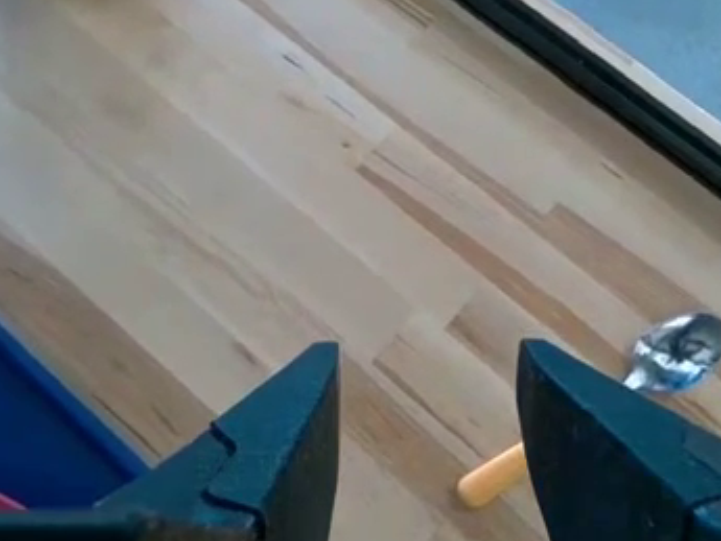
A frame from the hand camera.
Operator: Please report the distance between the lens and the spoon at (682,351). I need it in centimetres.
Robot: 41.3 cm
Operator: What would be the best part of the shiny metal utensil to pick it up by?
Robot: Its tan handle
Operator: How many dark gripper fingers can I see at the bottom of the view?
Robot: Two
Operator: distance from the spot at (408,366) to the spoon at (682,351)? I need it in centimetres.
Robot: 16.9 cm
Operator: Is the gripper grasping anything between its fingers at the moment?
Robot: No, nothing
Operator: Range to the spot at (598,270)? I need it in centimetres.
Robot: 44.0 cm
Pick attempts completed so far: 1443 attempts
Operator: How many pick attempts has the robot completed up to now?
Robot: The robot has completed 1443 pick attempts so far.
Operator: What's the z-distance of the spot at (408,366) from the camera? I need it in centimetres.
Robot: 43.6 cm
